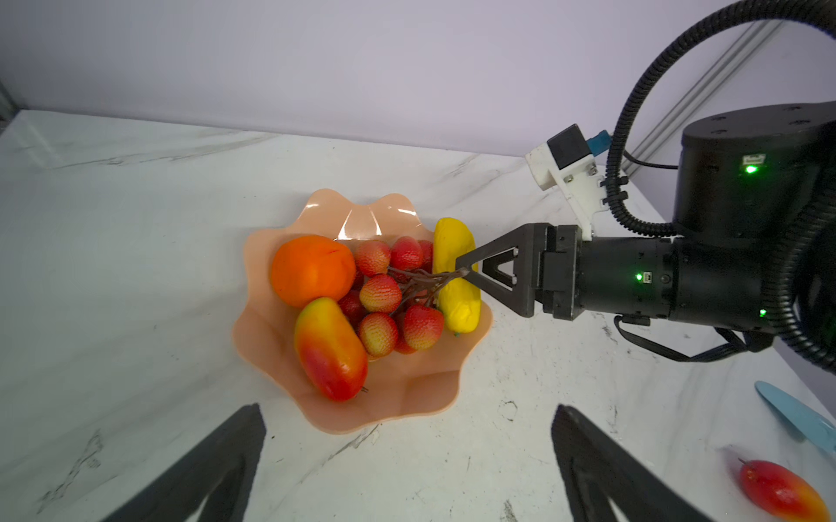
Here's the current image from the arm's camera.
The distance from the fingertips to the red-and-yellow mango is 15.3cm.
The Euclidean distance from the gripper fingertips to the red grapes is 18.5cm.
Only counting the approach direction, the peach-pink fruit bowl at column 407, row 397 is forward of the fingertip plane by 12.2cm.
